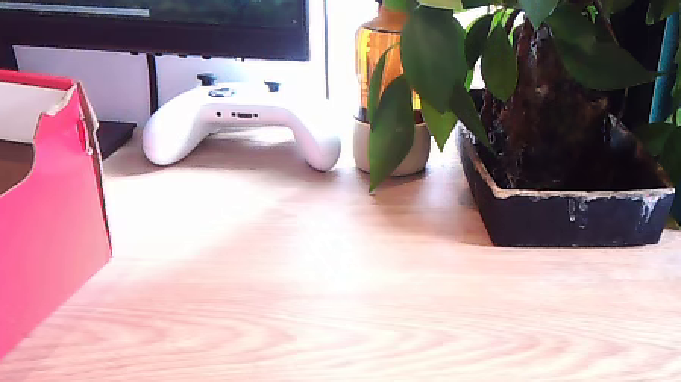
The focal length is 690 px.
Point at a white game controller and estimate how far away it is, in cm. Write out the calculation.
Pixel: (210, 108)
Edges: (149, 118), (333, 125)
Size in the image = √((333 − 149)² + (125 − 118)²) = 184 px
Real size ≈ 14.6 cm
Distance = focal length × real size / size in the image = 690 × 14.6 / 184 = 54.8 cm
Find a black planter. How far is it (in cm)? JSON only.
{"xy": [517, 217], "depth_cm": 45.0}
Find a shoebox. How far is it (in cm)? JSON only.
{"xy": [8, 135], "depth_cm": 39.0}
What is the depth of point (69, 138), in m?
0.373
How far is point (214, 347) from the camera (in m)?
0.361
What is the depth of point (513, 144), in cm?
51.0
